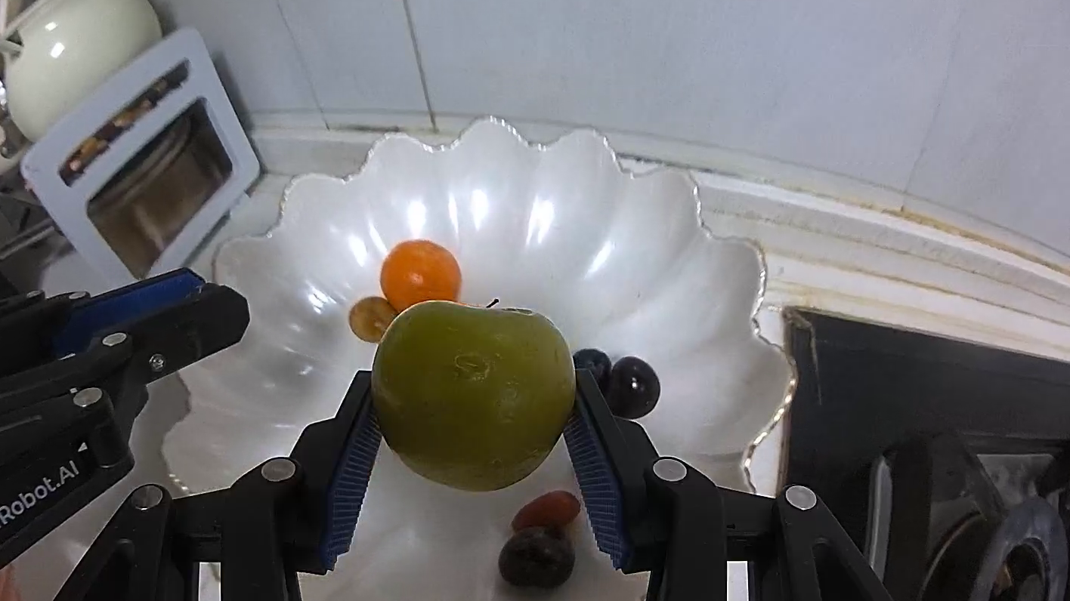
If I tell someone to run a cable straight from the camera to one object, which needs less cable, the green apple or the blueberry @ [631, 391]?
the green apple
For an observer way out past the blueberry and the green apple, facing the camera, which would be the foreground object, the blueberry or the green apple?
the blueberry
